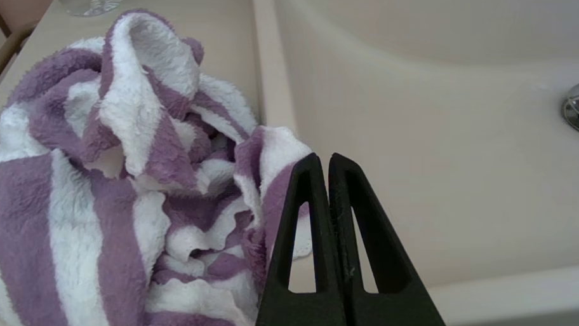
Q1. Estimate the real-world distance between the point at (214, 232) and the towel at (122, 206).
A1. About 5 cm, straight-line.

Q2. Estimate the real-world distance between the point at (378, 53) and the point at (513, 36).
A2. About 13 cm, straight-line.

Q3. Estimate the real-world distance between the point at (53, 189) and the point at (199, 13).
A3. About 27 cm, straight-line.

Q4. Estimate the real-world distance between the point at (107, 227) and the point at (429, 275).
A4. About 19 cm, straight-line.

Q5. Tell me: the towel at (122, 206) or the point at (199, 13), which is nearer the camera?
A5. I'd say the towel at (122, 206).

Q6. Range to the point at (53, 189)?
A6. I'd say 21 cm.

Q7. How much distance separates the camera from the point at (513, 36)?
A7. Roughly 40 cm.

